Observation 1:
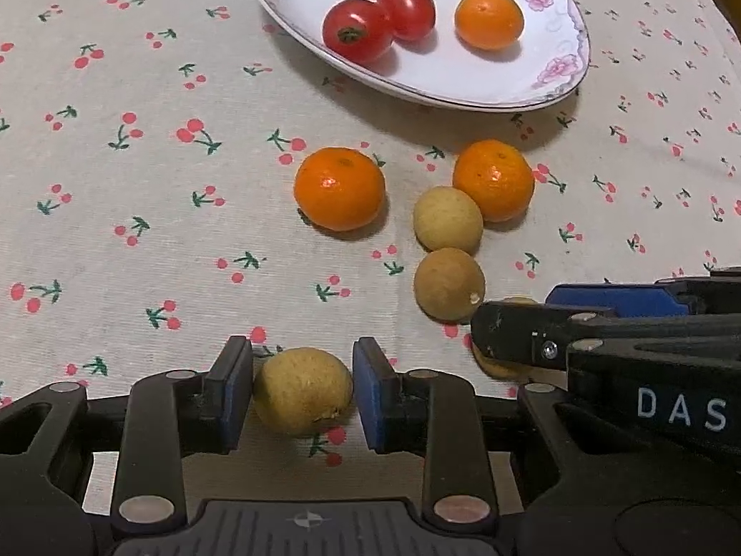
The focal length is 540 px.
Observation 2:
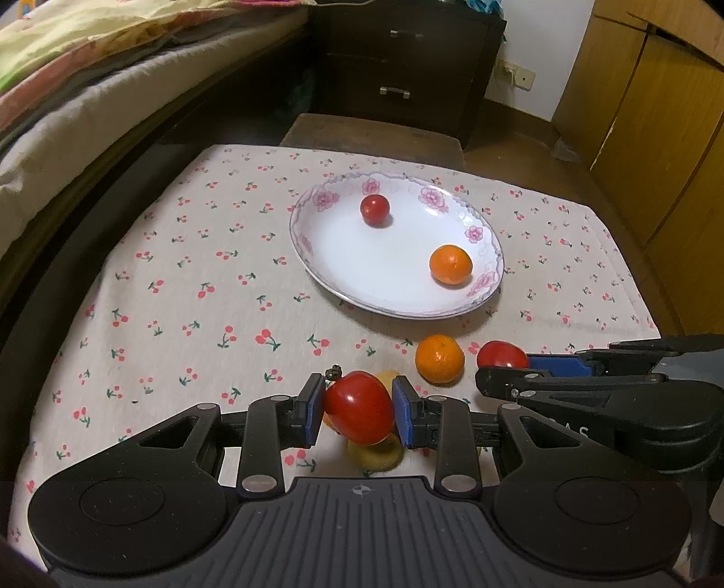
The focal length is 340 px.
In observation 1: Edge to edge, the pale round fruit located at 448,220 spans 28 mm.
